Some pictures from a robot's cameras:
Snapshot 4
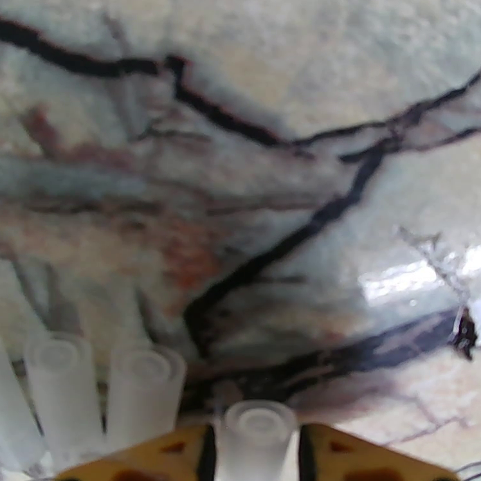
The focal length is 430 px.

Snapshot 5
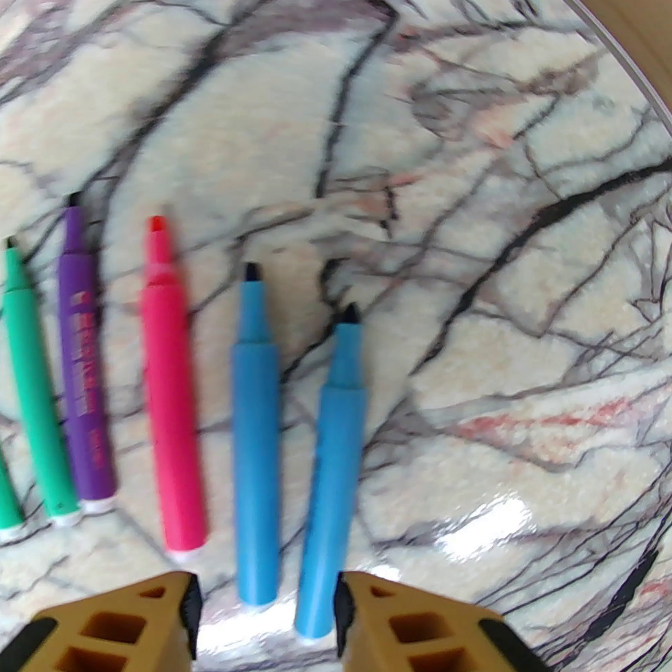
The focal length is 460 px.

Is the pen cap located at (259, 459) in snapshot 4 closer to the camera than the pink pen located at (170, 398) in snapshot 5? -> Yes.
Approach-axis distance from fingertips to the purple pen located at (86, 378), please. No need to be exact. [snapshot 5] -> 7 cm.
